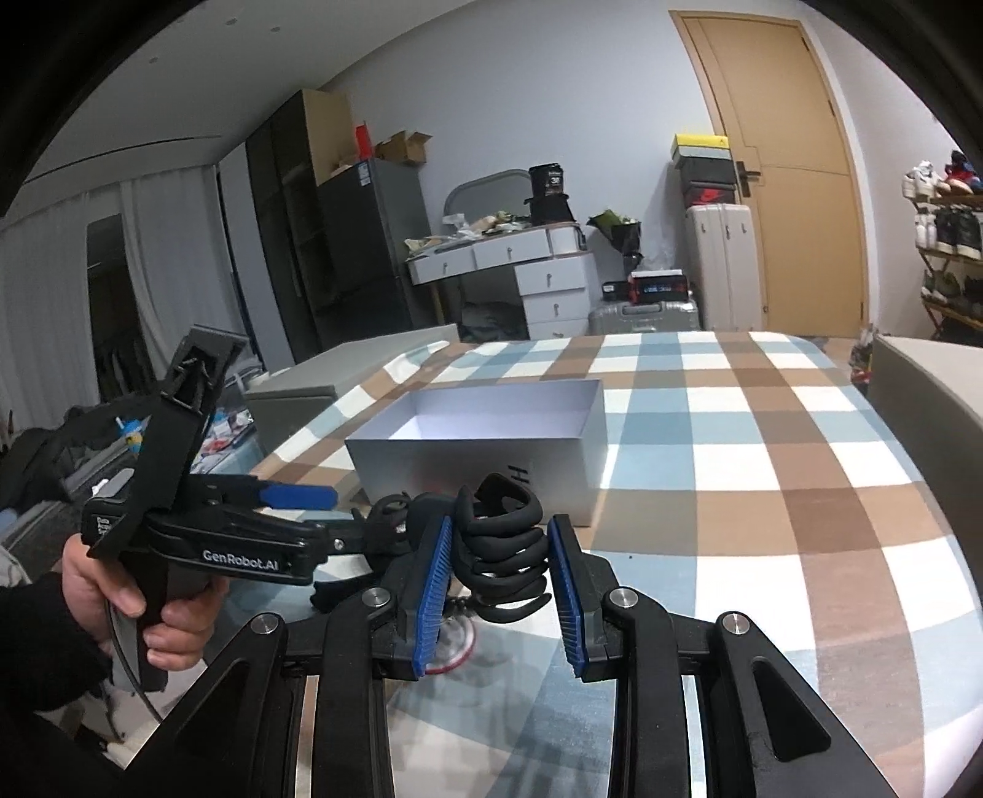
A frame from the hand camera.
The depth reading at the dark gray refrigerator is 71.3 inches.
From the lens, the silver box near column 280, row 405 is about 26.0 inches away.
